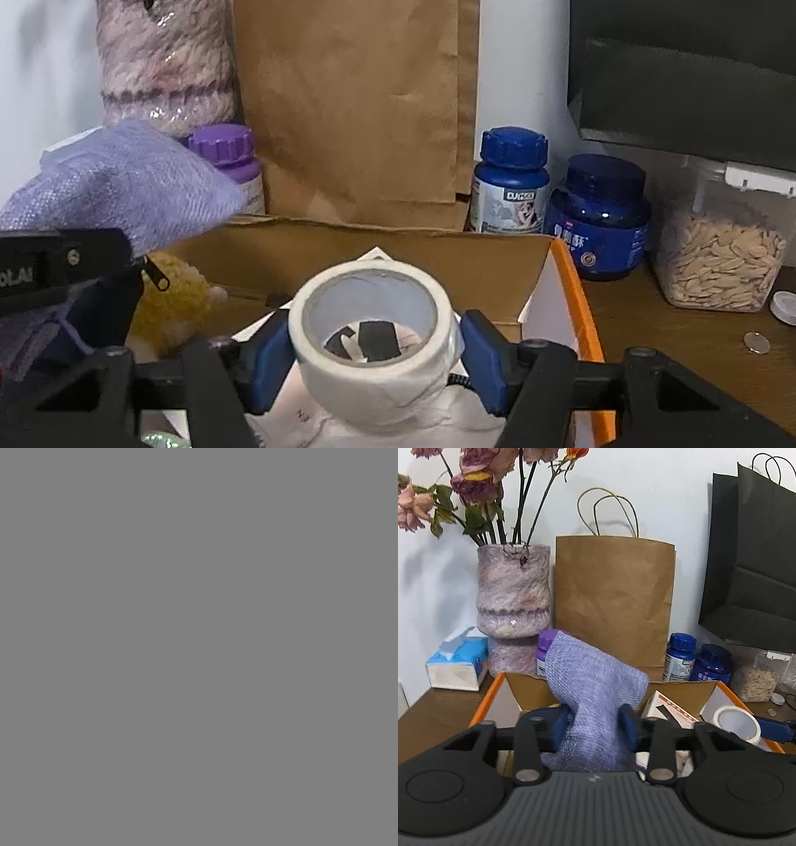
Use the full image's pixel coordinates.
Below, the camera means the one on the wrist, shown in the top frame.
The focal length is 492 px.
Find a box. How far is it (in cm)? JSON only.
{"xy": [575, 289], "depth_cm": 22.9}
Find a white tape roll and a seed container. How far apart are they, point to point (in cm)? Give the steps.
White tape roll: pixel (378, 383), depth ≈ 11.5 cm
Seed container: pixel (720, 249), depth ≈ 29.2 cm
Gap across the image ≈ 24.8 cm
Depth gap = 29.2 - 11.5 = 17.7 cm
Distance = sqrt(gap across the image^2 + depth gap^2) = sqrt(24.8^2 + 17.7^2) = 30.5 cm
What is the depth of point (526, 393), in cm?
7.6
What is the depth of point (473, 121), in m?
0.39
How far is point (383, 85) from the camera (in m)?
0.35
